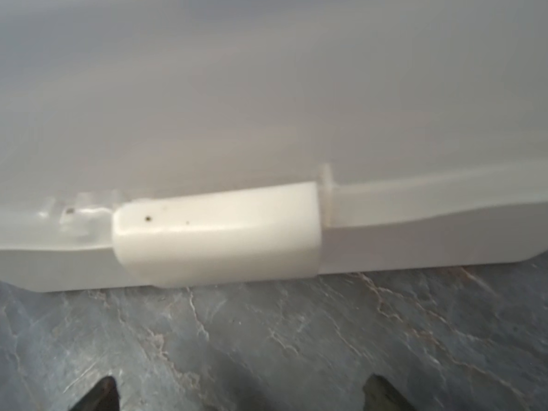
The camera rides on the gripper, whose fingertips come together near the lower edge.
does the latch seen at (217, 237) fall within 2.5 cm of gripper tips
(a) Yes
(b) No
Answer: b
